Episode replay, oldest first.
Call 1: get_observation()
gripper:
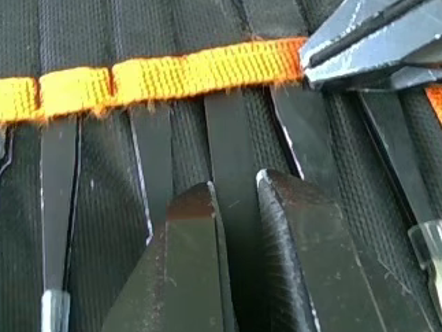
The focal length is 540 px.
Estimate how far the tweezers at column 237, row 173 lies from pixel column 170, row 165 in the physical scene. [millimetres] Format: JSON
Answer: {"estimate_mm": 14}
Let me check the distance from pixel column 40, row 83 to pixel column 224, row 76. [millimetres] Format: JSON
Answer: {"estimate_mm": 40}
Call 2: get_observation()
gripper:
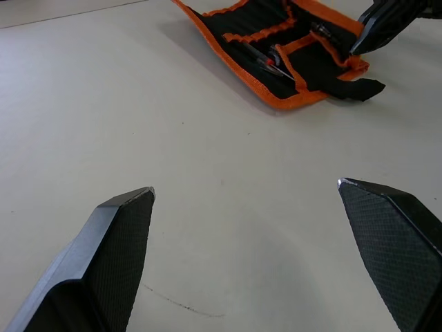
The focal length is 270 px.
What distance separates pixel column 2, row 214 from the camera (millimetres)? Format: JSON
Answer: {"estimate_mm": 126}
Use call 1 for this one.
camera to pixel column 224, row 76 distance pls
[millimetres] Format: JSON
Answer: {"estimate_mm": 118}
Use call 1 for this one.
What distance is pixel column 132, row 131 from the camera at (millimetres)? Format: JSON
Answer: {"estimate_mm": 114}
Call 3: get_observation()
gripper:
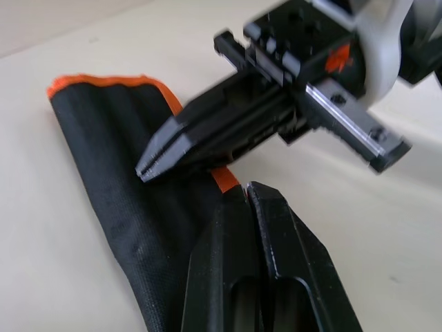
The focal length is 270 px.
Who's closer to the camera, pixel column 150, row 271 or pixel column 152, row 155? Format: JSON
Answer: {"estimate": "pixel column 150, row 271"}
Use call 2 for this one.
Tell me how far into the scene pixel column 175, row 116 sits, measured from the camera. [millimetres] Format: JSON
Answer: {"estimate_mm": 191}
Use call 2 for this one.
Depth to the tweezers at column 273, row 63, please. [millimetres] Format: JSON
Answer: {"estimate_mm": 239}
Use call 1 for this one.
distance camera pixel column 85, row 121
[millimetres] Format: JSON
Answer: {"estimate_mm": 114}
